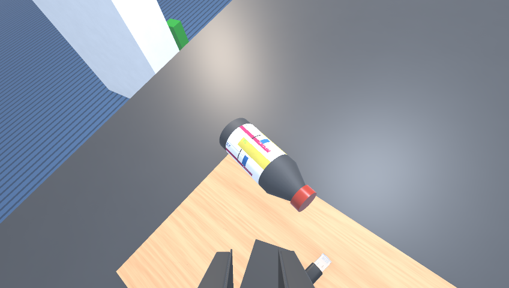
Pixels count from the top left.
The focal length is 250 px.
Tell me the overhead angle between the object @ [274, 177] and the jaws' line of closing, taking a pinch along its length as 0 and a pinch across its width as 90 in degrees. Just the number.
51
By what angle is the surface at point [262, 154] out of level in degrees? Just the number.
6
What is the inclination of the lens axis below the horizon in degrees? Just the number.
56
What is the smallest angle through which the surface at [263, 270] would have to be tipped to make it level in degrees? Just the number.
0
